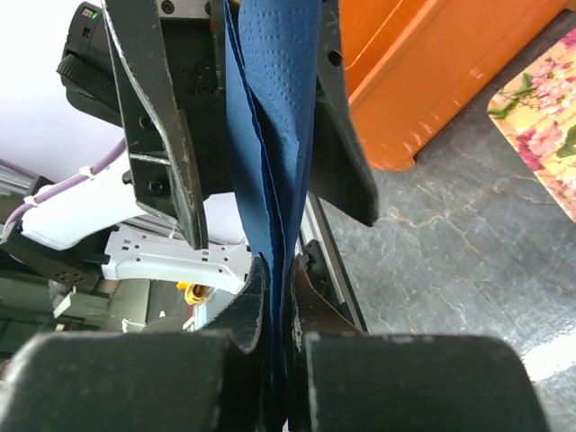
Subtracting the depth of point (486, 249) from that of point (412, 272) gives 7.0 cm.
Point (16, 286) lies at roughly 383.5 cm from the camera.
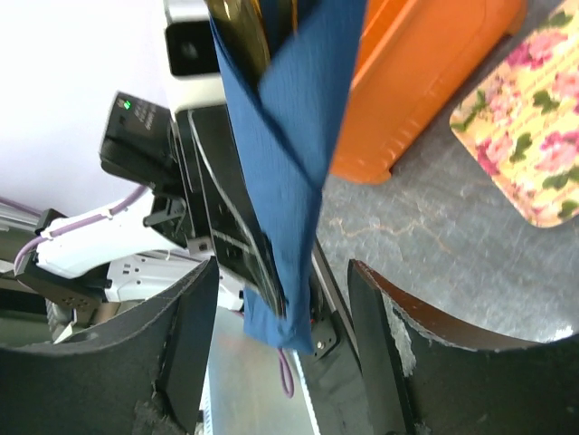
Point (379, 124) lies at roughly 48.1 cm from the camera.
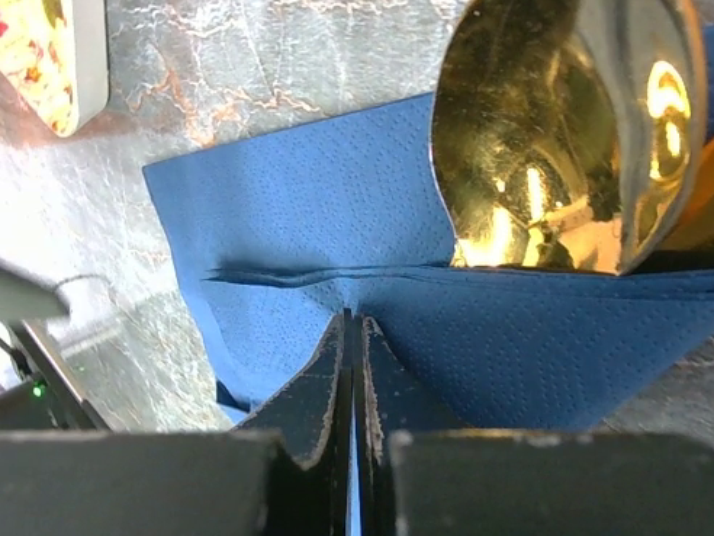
Point (183, 419) lies at roughly 29.5 cm from the camera.
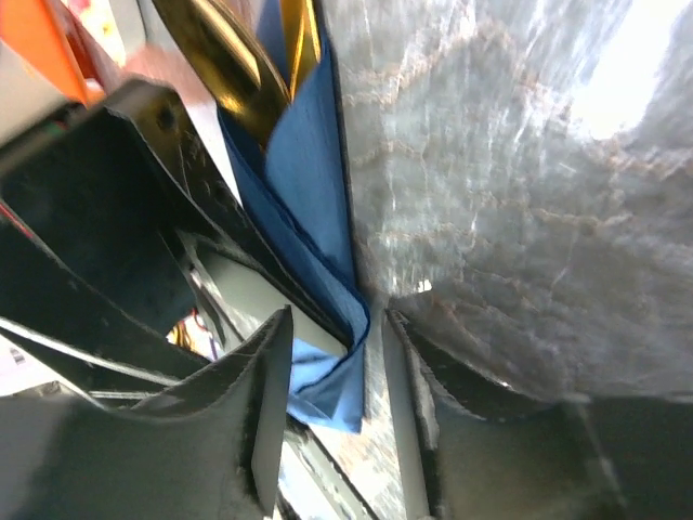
Point (452, 127) lies at roughly 9.0 cm from the camera.
